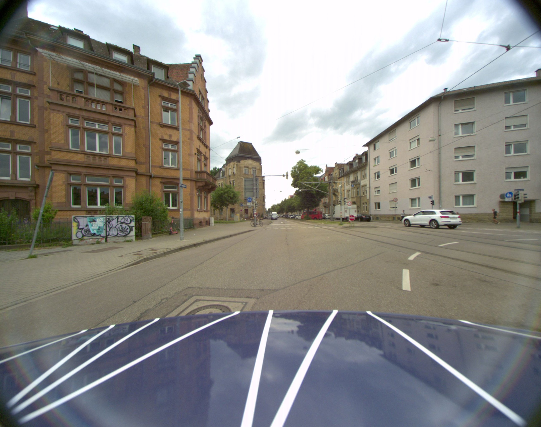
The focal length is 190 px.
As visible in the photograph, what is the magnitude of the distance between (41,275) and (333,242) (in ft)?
36.6

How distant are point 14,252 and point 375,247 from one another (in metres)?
15.9

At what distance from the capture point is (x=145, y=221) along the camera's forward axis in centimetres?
1057

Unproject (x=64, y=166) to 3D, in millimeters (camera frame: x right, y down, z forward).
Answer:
(-12933, -3093, 11883)

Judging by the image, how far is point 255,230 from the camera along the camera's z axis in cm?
1904

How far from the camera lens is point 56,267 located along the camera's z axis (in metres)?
5.93

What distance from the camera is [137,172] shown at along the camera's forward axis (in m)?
14.8

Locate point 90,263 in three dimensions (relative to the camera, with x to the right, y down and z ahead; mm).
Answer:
(-6117, 1600, 6429)

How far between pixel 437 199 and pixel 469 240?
1713cm

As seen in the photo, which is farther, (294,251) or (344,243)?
(344,243)

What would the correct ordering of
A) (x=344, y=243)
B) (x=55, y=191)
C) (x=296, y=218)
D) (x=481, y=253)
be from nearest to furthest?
(x=481, y=253) → (x=344, y=243) → (x=55, y=191) → (x=296, y=218)

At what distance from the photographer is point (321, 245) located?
979 cm

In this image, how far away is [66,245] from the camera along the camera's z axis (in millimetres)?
8939

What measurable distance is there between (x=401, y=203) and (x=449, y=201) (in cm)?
661

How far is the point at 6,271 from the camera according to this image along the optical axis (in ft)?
17.8

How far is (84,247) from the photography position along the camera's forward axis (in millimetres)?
9040

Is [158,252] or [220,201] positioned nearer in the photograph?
[158,252]

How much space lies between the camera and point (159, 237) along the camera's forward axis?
39.2 ft

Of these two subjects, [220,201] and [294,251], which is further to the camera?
[220,201]

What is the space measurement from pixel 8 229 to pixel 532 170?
140 feet

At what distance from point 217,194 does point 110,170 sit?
2085 centimetres

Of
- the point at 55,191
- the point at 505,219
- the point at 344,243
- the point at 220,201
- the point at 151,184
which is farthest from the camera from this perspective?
the point at 220,201

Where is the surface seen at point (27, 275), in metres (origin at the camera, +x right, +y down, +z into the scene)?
(-6.69, 1.65, 5.21)
